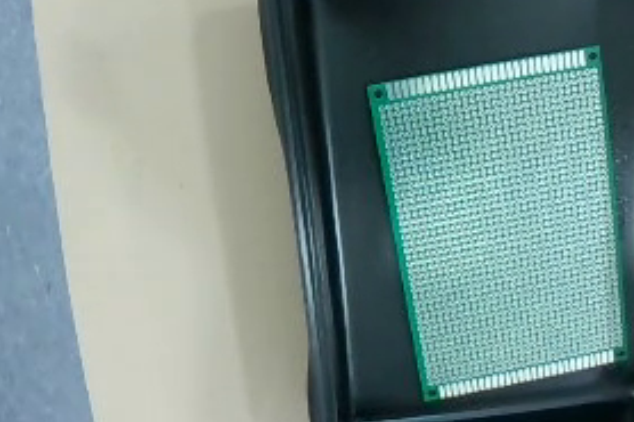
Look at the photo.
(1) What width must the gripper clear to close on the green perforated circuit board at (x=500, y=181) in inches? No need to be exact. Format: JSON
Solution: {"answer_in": 3}
